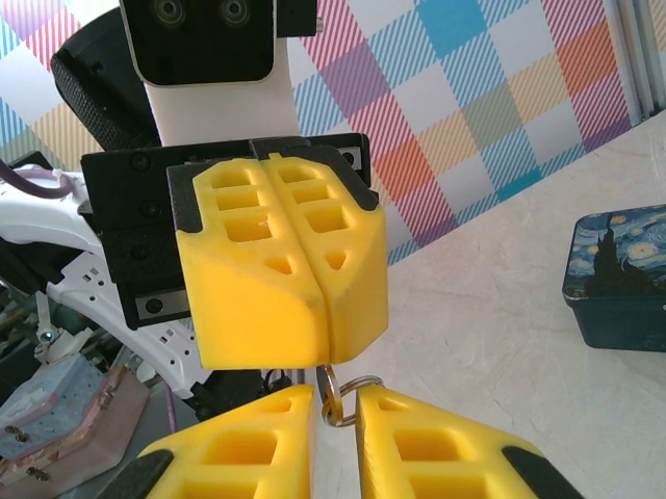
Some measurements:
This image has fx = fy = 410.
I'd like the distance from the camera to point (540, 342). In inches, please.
about 17.7 inches
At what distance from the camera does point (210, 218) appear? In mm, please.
about 93 millimeters
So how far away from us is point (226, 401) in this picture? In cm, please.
about 47.1 centimeters
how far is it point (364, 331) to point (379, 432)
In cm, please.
about 2.5 centimeters
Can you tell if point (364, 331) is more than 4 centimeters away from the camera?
yes
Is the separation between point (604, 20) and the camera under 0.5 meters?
no
